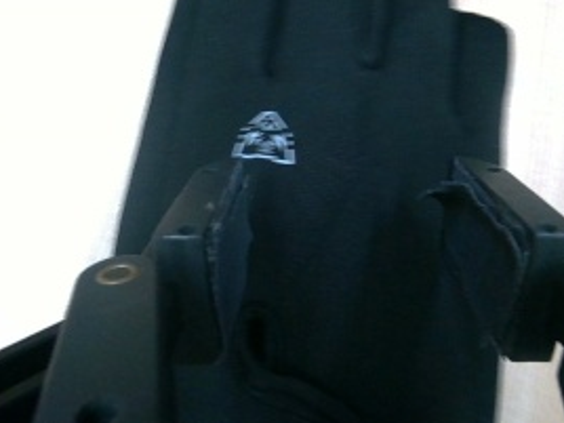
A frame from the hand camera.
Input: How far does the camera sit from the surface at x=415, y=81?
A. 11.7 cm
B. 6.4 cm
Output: A. 11.7 cm
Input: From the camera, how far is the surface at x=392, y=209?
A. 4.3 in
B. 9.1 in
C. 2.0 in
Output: A. 4.3 in
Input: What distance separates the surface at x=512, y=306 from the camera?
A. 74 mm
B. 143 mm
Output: A. 74 mm
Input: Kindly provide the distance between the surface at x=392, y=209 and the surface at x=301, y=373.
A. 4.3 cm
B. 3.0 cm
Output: A. 4.3 cm
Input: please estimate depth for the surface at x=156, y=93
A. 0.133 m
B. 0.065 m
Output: A. 0.133 m
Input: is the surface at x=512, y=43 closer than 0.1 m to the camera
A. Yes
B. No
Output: B. No
